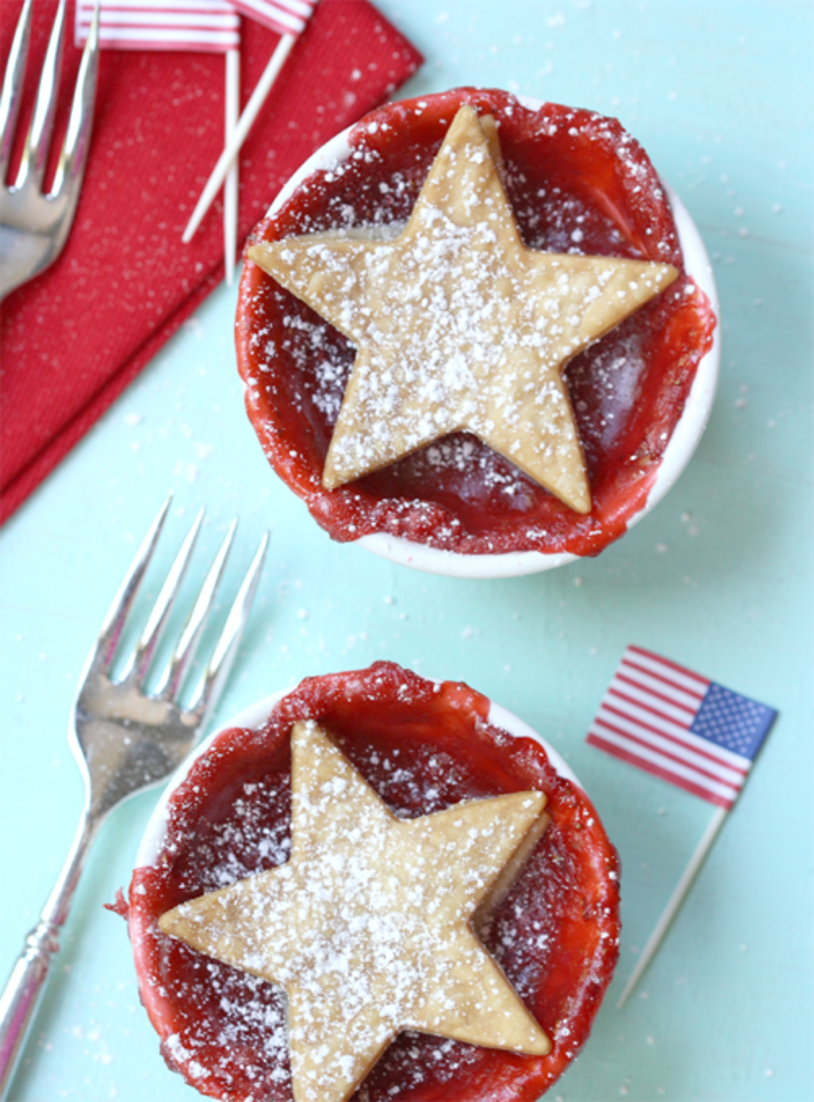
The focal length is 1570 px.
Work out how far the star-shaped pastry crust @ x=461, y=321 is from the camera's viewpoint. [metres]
Roughly 0.277 m.
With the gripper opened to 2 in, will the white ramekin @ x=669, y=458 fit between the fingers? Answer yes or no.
No.
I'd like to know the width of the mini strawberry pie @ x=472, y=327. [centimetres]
Roughly 8.6 cm.
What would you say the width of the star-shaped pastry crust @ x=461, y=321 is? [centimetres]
Roughly 6.7 cm.
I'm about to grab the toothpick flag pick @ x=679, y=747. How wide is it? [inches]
Roughly 1.3 in.
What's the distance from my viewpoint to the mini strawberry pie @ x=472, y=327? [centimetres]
Roughly 27.7 cm.
